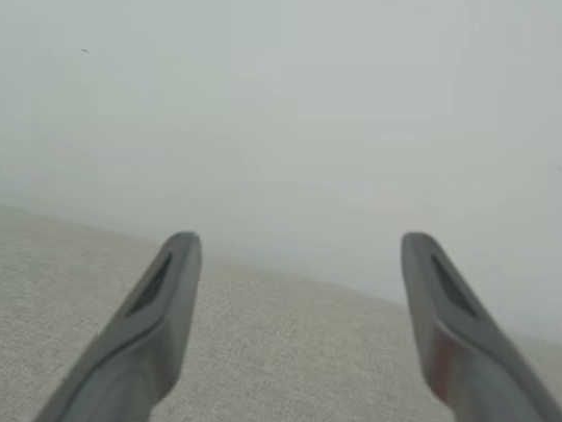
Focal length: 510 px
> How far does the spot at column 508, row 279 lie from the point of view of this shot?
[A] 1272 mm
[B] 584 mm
B
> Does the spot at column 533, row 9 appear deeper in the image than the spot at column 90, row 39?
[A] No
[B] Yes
A
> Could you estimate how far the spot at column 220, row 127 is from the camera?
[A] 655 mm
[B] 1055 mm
A
